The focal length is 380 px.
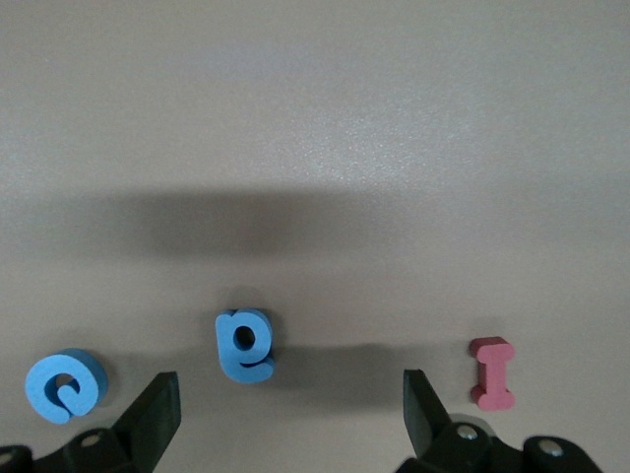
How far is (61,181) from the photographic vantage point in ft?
0.53

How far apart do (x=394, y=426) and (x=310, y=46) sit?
175 mm

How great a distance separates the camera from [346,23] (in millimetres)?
156

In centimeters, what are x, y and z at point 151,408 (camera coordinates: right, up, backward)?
(-5.4, -5.6, -12.3)

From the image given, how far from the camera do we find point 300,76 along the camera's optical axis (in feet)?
0.52

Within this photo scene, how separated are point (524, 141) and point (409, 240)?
6.6 centimetres

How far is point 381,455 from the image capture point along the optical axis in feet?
0.60

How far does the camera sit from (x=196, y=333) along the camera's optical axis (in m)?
0.17

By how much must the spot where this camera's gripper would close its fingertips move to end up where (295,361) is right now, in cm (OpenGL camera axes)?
(0.1, 0.3, -1.1)

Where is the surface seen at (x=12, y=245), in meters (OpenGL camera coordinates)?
(-0.133, -0.003, -0.165)

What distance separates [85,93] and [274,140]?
3.18 inches

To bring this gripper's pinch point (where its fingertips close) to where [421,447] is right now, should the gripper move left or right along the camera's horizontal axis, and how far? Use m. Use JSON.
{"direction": "right", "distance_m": 0.044}

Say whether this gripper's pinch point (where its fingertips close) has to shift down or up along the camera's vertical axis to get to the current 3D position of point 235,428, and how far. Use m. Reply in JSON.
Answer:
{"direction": "down", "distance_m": 0.030}

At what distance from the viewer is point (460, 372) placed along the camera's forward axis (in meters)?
0.18

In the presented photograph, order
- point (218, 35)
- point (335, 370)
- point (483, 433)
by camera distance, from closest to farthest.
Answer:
point (483, 433) → point (218, 35) → point (335, 370)

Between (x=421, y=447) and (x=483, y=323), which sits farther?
(x=483, y=323)

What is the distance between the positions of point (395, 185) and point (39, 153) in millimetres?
152

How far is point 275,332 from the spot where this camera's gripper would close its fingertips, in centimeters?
2.1

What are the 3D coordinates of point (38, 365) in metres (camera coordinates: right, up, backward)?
(-0.123, -0.056, -0.166)

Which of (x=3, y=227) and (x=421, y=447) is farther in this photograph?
(x=3, y=227)

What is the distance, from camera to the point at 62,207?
0.535 ft

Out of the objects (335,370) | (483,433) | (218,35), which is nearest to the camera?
(483,433)

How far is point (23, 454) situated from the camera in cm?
9.7

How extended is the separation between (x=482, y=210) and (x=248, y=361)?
0.404ft

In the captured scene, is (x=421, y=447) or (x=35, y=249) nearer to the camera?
(x=421, y=447)

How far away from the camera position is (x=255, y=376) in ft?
0.55

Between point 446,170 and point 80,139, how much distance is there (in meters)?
0.16
